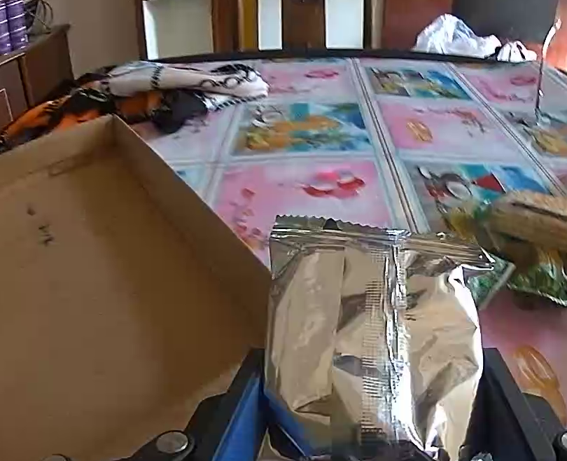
Of pixel x=82, y=303 and pixel x=309, y=146, the one with the larger depth is pixel x=309, y=146.
Measured from the camera, the farther of pixel x=192, y=165 and pixel x=105, y=375 is pixel x=192, y=165.
Pixel x=187, y=289 appears at a camera distance of 24.3 cm.
Of pixel x=142, y=80 and pixel x=116, y=183, the shallower in depth is pixel x=116, y=183.
